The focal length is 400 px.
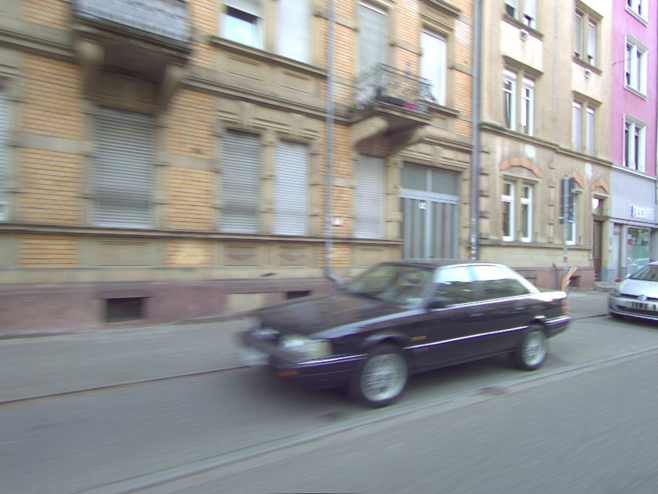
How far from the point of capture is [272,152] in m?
8.77

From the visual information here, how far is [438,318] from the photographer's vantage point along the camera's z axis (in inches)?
173

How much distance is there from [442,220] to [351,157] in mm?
4522

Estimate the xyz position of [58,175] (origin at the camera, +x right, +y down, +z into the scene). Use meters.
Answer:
(-4.37, -1.11, 6.41)

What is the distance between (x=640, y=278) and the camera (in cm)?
1004

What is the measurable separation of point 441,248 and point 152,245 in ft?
28.7

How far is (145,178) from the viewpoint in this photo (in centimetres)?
733

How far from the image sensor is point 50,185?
6393 millimetres

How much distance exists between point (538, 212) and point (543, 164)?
1680mm

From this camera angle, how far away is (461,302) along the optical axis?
4804mm

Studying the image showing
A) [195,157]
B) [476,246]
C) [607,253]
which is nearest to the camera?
[195,157]

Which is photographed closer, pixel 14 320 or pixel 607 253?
pixel 14 320

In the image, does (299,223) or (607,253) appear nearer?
(299,223)

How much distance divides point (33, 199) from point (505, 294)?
278 inches

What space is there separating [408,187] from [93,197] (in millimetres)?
7592

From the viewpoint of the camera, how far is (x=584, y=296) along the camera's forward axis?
13539 mm

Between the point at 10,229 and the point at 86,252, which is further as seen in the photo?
the point at 86,252

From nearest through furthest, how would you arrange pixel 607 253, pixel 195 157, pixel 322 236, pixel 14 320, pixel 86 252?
pixel 14 320 → pixel 86 252 → pixel 195 157 → pixel 322 236 → pixel 607 253

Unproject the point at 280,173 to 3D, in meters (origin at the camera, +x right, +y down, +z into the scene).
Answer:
(-1.07, -1.56, 8.92)

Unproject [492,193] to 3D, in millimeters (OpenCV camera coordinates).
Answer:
(5062, -1595, 12705)

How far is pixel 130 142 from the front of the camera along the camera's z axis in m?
7.17

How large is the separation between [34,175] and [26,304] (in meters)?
1.91

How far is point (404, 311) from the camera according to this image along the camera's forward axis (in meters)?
4.24
